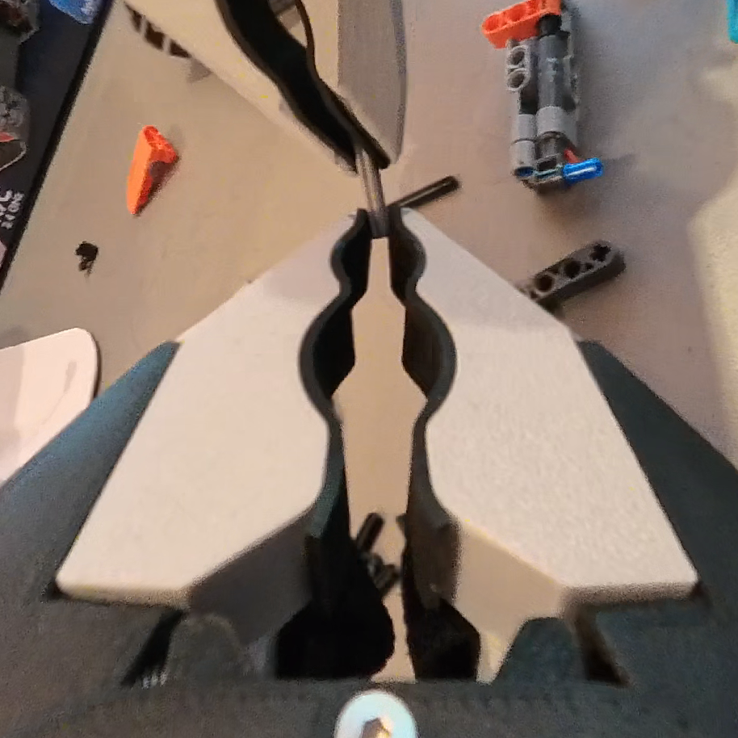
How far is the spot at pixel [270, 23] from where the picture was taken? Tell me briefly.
About 12 cm.
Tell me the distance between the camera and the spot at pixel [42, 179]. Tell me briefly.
Close to 41 cm.
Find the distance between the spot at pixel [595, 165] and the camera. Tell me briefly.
16 cm from the camera.
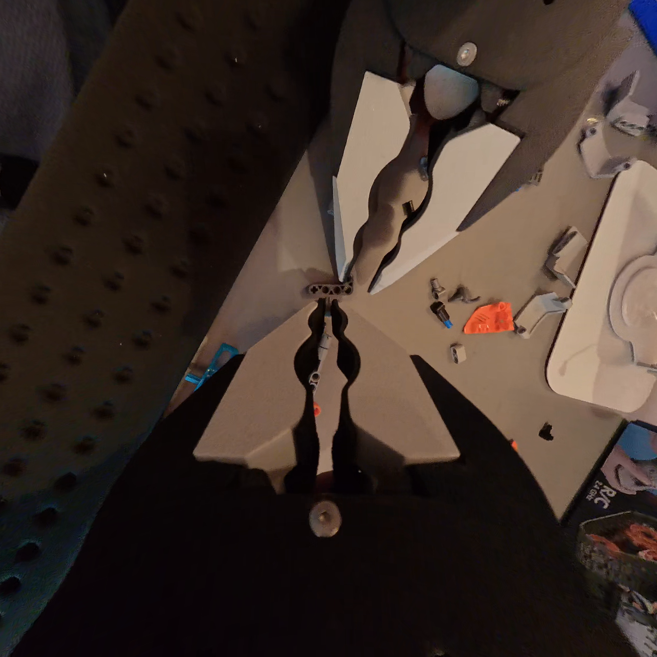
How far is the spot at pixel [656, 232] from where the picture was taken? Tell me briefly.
About 27 cm.
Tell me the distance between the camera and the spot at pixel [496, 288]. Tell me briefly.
Close to 23 cm.
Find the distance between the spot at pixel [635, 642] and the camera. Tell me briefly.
23 cm from the camera.
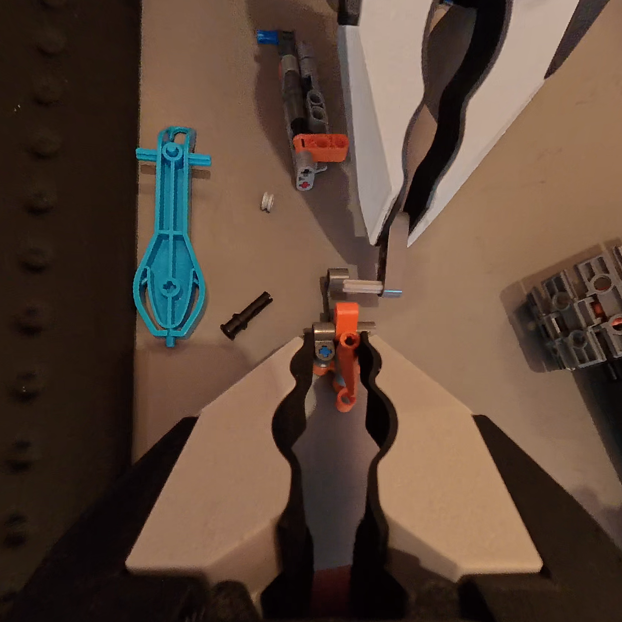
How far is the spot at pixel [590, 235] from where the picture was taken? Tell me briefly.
About 21 cm.
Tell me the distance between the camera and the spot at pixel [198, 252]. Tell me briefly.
Close to 18 cm.
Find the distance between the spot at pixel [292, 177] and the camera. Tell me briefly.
20 cm from the camera.
